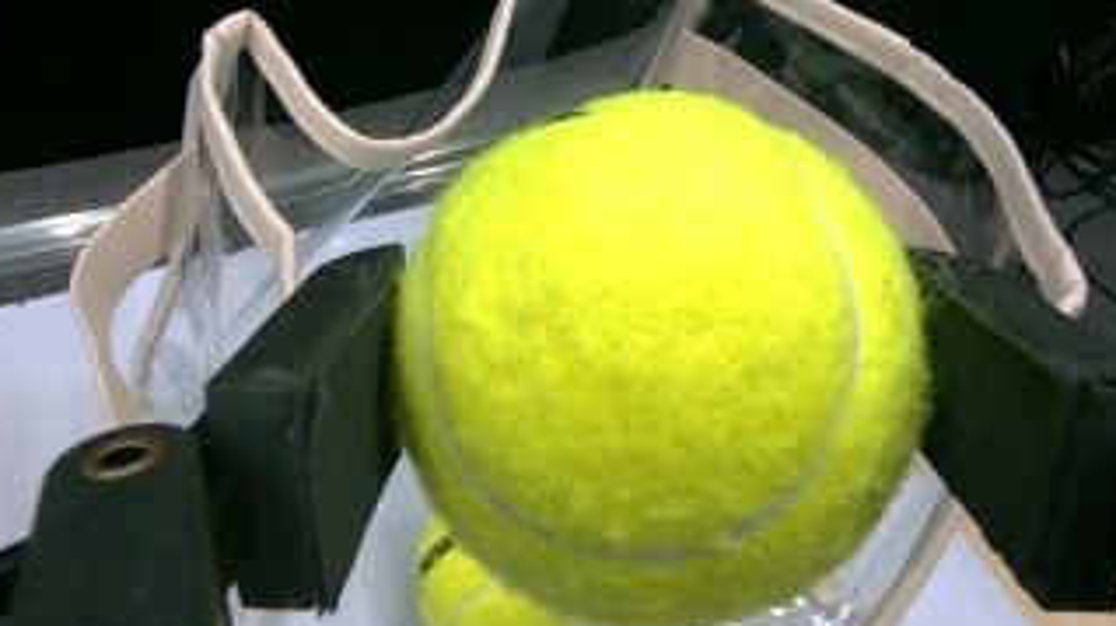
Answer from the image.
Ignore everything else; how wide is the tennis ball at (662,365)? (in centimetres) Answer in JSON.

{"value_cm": 5.0}

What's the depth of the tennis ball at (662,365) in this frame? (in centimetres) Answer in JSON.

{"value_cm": 5.9}

